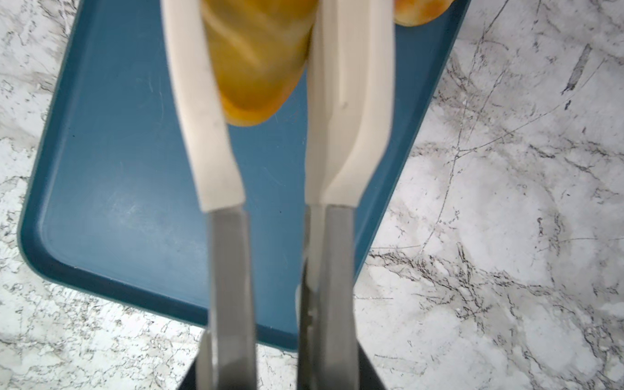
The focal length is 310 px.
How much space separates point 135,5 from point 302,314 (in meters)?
0.240

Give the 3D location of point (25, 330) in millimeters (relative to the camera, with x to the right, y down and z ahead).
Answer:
(-241, 106, 249)

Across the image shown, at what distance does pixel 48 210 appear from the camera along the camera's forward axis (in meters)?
0.226

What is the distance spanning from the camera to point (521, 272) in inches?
13.19

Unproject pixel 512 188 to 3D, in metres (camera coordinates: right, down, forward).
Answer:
(0.187, -0.008, 0.310)

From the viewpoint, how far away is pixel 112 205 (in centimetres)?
23.4

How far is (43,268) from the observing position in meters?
0.230

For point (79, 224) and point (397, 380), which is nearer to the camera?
point (79, 224)

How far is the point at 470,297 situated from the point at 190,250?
272 millimetres

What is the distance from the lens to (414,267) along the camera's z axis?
0.309 meters

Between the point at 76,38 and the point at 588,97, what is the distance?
43.7cm

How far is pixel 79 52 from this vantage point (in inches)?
7.90

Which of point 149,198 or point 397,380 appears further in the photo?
point 397,380

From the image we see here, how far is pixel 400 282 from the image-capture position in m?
0.310

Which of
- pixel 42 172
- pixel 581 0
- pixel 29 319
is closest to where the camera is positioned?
pixel 42 172

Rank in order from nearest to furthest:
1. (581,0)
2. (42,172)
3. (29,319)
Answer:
(42,172)
(29,319)
(581,0)

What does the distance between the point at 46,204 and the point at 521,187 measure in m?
0.415

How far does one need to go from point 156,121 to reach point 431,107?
230 millimetres

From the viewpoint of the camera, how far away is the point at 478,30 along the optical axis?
265mm

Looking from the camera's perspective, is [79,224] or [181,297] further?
[181,297]

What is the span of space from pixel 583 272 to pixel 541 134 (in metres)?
0.148

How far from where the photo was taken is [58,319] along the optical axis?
0.253m

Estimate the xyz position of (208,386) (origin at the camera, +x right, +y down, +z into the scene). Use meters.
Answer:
(-0.019, 0.032, 0.059)
